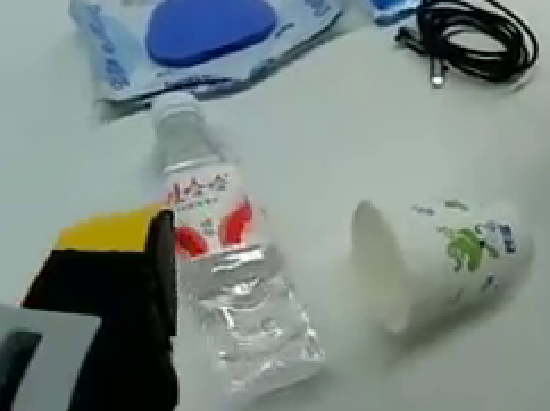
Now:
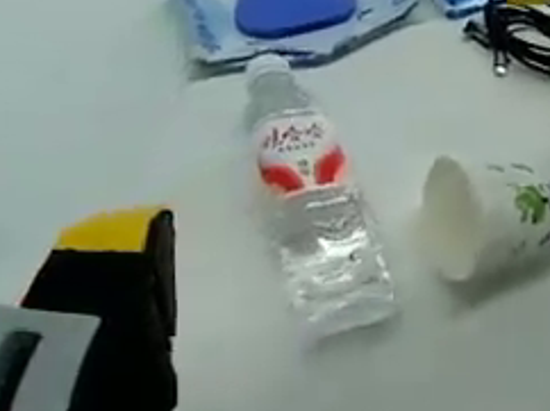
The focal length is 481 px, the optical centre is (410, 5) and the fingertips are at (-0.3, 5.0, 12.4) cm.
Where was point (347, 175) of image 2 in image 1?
[256, 232]
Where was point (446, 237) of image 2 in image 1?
[377, 286]
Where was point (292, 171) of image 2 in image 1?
[195, 233]
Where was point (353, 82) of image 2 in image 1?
[274, 110]
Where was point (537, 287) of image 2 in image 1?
[479, 331]
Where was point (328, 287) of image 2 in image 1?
[250, 345]
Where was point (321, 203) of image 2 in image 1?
[228, 266]
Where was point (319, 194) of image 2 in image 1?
[225, 256]
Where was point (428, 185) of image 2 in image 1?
[354, 227]
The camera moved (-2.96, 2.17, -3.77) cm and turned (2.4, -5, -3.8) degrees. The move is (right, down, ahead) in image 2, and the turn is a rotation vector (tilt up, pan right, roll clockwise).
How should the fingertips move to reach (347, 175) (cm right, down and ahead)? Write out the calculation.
In image 1: (256, 232)
Lens distortion: too large to triangulate
Estimated depth: about 23.9 cm
Right of the camera: about -3.3 cm
Down from the camera: about 8.9 cm
Offset = (right, down, depth) - fingertips = (-3.3, 8.9, 23.9) - (-0.3, 5.0, 12.4) = (-3.0, 3.9, 11.5) cm
Between the fingers? no
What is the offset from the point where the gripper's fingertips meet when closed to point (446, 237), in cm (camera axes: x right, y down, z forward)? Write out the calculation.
In image 1: (377, 286)
Lens distortion: too large to triangulate
Estimated depth: about 26.1 cm
Right of the camera: about 2.1 cm
Down from the camera: about 13.8 cm
Offset = (right, down, depth) - fingertips = (2.1, 13.8, 26.1) - (-0.3, 5.0, 12.4) = (2.4, 8.8, 13.7) cm
Between the fingers? no
